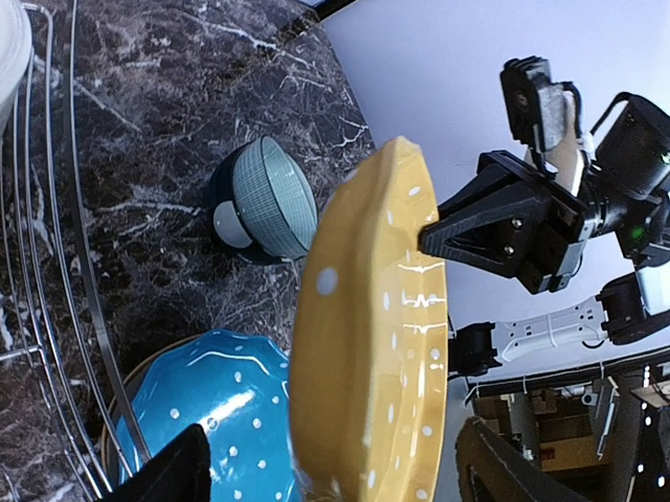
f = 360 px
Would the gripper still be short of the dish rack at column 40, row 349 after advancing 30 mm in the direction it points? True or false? True
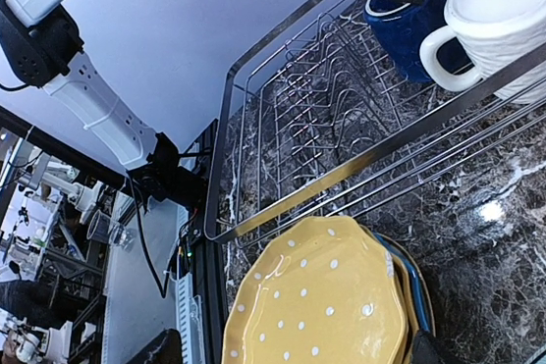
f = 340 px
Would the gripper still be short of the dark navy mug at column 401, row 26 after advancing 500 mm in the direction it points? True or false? False
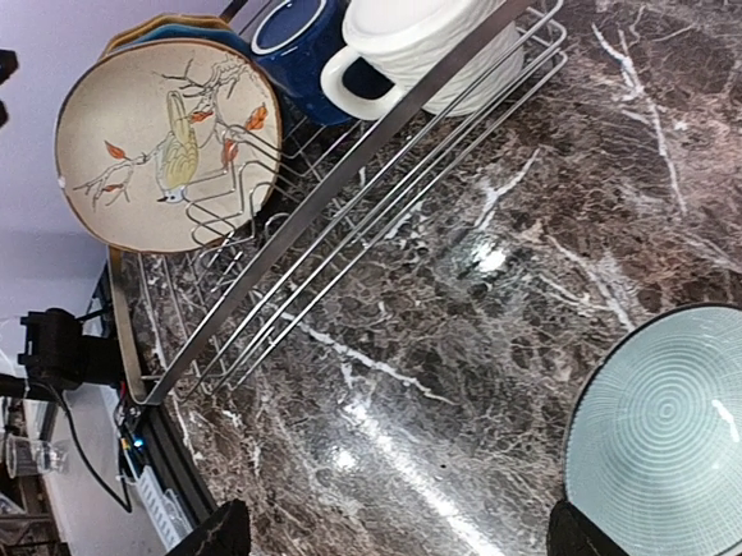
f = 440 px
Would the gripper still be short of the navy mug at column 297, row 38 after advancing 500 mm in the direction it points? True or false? False
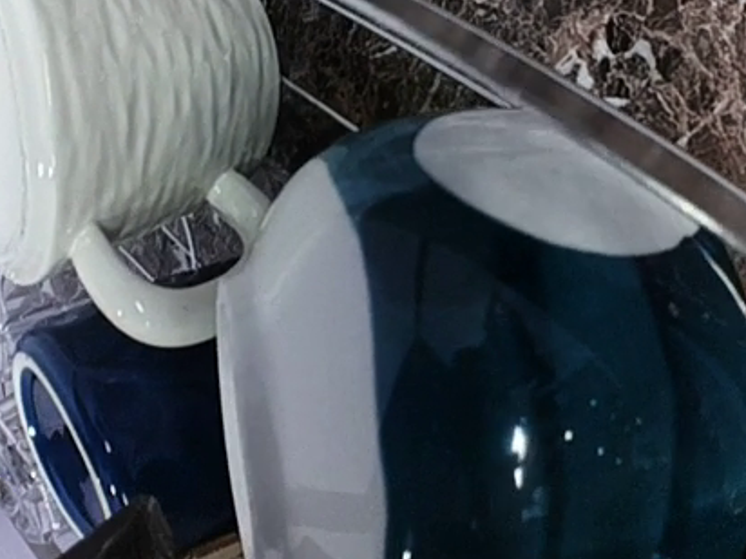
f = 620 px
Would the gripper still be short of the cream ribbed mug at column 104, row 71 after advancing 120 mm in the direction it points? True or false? False
